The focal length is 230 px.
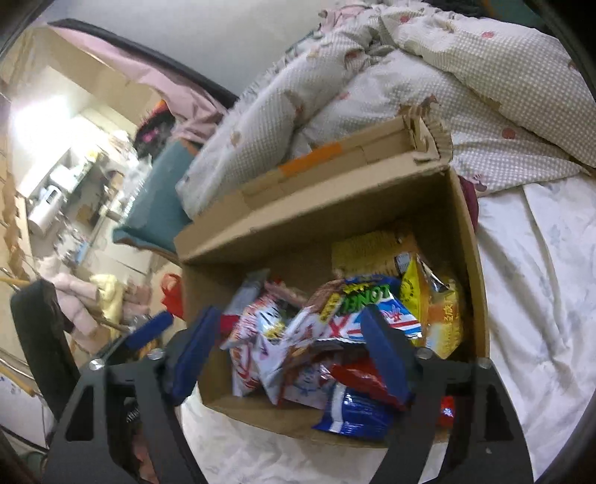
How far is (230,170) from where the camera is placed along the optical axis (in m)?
0.40

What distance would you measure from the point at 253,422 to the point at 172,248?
513 mm

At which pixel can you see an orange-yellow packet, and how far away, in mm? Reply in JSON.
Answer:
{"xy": [443, 317], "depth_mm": 117}

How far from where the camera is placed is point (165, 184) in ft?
2.01

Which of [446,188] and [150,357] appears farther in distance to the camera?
[446,188]

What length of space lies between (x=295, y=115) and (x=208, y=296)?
33.4 centimetres

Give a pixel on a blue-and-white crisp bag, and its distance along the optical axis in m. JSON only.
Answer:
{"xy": [392, 310], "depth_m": 0.127}

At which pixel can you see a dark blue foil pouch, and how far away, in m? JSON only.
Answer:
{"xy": [354, 410], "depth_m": 0.132}

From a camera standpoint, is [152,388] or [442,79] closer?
[152,388]

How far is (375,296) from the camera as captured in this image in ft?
0.46

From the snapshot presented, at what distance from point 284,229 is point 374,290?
8.8 centimetres

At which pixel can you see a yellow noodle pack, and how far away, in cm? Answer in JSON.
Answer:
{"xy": [373, 250], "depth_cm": 21.5}

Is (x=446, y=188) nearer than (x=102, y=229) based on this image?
Yes

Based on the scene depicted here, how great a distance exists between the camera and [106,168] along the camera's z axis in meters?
2.18

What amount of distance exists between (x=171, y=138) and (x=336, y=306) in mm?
901

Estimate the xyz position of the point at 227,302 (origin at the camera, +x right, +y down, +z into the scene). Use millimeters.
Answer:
(-82, 73, 292)

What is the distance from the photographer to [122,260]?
2.08 metres

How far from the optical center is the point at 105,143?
2065 millimetres

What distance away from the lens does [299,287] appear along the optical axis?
0.27m

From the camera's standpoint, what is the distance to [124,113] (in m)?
1.14

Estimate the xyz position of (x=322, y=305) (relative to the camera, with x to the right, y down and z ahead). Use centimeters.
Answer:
(2.4, 4.1, 15.9)
